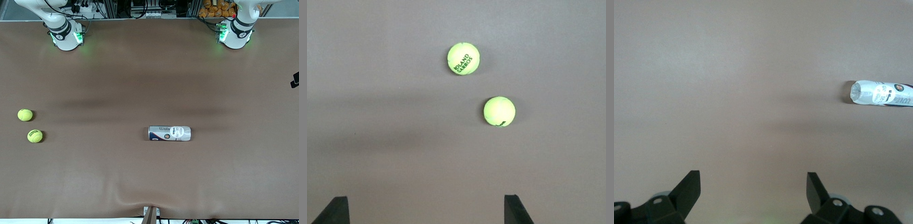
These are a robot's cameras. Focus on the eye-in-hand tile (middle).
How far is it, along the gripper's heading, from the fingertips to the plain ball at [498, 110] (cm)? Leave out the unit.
40.3
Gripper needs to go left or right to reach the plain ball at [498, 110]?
right
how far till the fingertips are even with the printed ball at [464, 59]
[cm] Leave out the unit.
39.1
